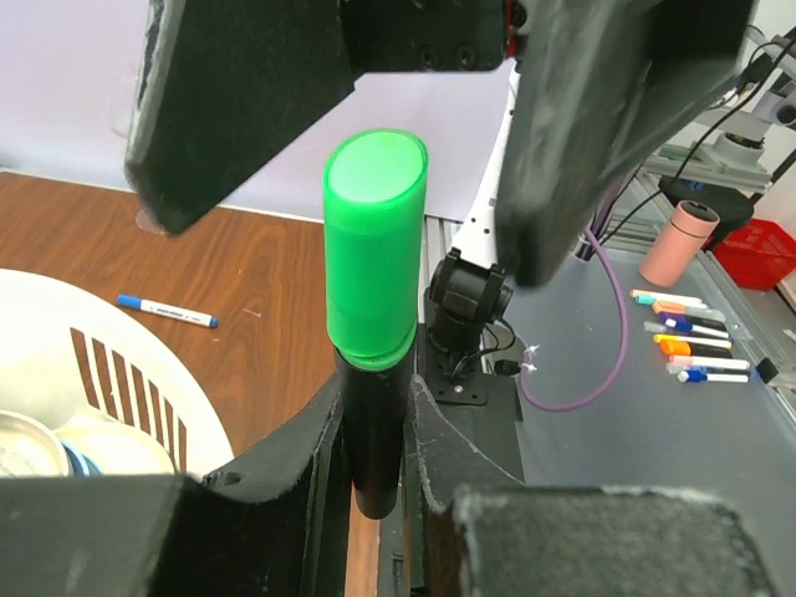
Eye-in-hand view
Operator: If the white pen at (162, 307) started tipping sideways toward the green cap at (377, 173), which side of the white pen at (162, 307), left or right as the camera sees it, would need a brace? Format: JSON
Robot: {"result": "right"}
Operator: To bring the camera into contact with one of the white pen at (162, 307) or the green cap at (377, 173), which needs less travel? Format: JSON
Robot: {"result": "the green cap"}
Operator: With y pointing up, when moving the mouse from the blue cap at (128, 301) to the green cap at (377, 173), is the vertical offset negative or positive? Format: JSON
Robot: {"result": "positive"}
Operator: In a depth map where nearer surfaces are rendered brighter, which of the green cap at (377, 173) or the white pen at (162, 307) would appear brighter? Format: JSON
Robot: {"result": "the green cap"}
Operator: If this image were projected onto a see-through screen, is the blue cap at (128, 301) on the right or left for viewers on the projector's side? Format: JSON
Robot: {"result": "left"}
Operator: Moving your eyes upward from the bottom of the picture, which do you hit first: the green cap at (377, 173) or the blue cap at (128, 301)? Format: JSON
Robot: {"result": "the blue cap"}
